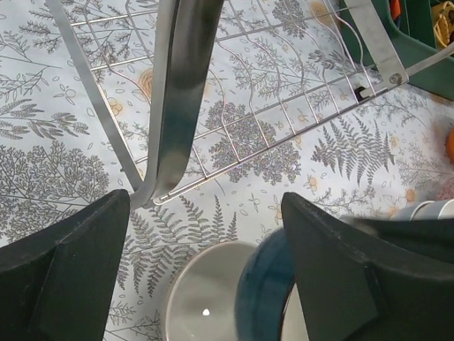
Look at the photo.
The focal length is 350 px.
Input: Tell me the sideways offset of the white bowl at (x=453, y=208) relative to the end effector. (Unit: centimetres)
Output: Right by 27.2 cm
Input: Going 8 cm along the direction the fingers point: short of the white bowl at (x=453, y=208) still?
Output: Yes
